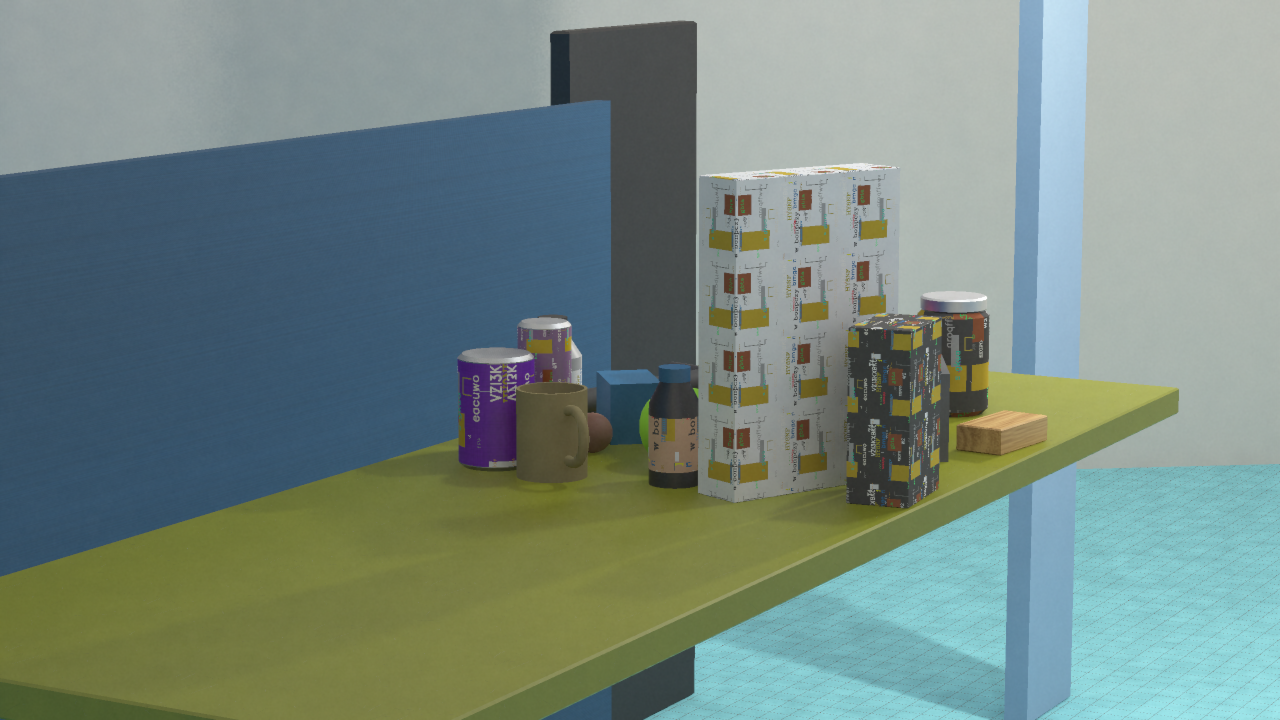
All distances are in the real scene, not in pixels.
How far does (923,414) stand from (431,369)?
0.79 meters

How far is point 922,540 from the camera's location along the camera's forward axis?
5.87m

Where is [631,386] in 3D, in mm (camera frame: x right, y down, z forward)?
(-9, 27, 2869)

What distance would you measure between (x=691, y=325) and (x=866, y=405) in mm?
2057

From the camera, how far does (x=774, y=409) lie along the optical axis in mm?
2615

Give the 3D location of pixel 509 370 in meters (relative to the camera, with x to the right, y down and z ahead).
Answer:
(-0.125, 0.010, 2.727)

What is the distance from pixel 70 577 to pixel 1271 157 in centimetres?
466.8

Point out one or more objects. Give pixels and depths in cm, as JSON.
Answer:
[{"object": "can", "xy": [490, 406], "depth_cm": 272.9}, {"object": "bottle", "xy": [673, 430], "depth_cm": 265.5}]

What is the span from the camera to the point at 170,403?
9.239 ft

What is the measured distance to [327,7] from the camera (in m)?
6.21

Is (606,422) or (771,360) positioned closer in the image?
(771,360)

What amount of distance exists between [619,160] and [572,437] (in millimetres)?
1733

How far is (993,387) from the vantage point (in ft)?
10.52

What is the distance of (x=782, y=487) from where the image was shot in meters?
2.63

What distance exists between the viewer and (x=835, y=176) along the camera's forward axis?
8.604 ft

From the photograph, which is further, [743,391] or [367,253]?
[367,253]

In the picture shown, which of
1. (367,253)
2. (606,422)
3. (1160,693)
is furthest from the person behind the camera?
(1160,693)

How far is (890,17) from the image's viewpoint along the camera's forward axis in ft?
20.89
